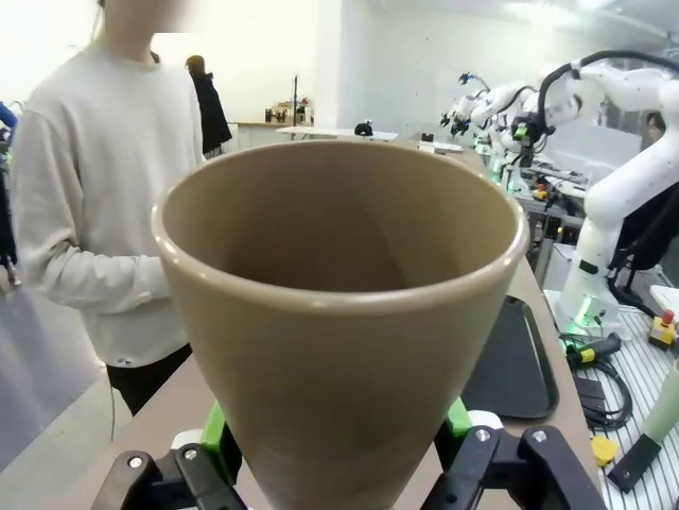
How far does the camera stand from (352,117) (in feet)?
14.293

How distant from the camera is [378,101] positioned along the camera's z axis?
4875 mm

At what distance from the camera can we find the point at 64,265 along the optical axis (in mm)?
495

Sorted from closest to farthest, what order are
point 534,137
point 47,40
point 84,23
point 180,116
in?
point 180,116, point 534,137, point 47,40, point 84,23

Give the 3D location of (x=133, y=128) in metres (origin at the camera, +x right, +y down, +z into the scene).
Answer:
(-0.344, -0.221, 0.553)

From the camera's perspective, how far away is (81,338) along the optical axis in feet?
6.068

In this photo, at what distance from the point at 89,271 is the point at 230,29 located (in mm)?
4817

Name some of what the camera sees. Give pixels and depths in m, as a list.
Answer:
- tan cup [340, 320]: 0.051 m

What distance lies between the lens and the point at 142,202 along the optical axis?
59.0cm

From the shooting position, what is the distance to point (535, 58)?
13.177 feet

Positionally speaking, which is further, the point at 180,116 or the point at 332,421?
the point at 180,116

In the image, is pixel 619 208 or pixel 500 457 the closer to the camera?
pixel 500 457

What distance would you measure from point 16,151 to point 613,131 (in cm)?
271.8

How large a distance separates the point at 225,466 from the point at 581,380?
2.767ft

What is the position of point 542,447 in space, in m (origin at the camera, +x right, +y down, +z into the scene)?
(0.053, 0.048, 0.082)

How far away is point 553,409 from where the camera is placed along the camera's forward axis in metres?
0.448

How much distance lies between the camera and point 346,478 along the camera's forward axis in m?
0.084

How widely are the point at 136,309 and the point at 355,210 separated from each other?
25.04 inches
